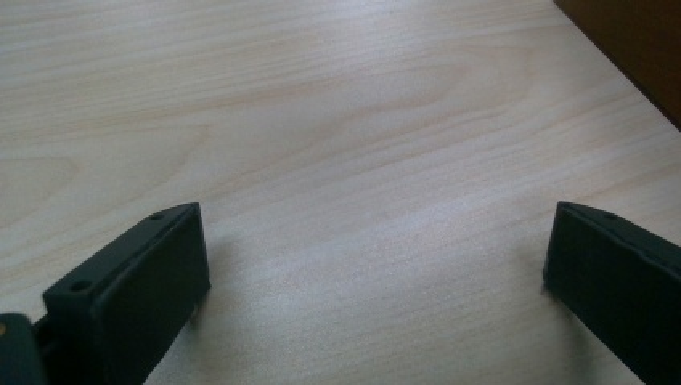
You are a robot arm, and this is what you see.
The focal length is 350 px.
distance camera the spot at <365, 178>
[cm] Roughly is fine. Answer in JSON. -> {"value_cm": 11}
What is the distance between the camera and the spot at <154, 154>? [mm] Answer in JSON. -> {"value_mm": 119}
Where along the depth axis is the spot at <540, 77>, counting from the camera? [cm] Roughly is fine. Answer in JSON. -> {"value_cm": 13}
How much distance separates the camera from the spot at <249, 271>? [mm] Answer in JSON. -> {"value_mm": 101}
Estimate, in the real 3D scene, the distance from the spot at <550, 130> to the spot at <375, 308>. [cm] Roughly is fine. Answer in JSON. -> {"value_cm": 9}
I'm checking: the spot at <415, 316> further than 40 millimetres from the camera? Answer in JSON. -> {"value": true}
